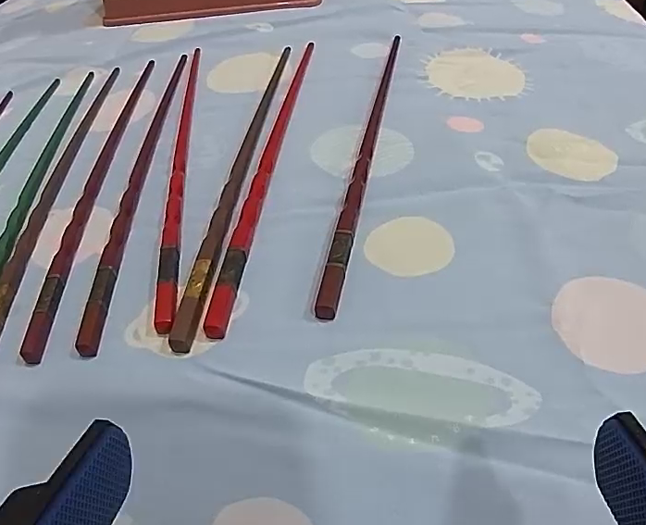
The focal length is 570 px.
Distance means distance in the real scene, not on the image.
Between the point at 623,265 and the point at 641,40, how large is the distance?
0.925ft

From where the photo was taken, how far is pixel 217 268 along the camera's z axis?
219mm

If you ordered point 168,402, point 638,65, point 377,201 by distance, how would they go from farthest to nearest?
1. point 638,65
2. point 377,201
3. point 168,402

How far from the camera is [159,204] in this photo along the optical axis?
251 mm

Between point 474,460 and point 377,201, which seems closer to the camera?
point 474,460

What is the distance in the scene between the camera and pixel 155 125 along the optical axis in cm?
29.5

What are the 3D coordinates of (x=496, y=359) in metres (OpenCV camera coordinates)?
(0.057, 0.032, 0.182)

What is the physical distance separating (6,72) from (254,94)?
0.23 m

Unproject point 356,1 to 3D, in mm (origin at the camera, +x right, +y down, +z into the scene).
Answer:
(24, -207, 424)

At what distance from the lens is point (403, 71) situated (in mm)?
330

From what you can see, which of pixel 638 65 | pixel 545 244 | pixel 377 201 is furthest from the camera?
pixel 638 65

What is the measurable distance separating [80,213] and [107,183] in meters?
0.03

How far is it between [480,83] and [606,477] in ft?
0.87

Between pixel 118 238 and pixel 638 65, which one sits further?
pixel 638 65

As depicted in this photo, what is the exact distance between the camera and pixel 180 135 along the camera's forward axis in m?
0.29

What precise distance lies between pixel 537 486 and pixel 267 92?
252 mm

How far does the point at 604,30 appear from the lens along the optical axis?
0.39 meters

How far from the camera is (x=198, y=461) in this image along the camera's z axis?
16.2 cm

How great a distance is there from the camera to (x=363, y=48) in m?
0.36

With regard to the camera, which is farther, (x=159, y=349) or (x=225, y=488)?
(x=159, y=349)

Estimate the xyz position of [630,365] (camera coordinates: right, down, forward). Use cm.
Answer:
(10.5, 3.5, 17.5)

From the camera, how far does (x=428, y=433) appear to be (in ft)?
0.54

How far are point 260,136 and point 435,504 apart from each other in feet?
0.66
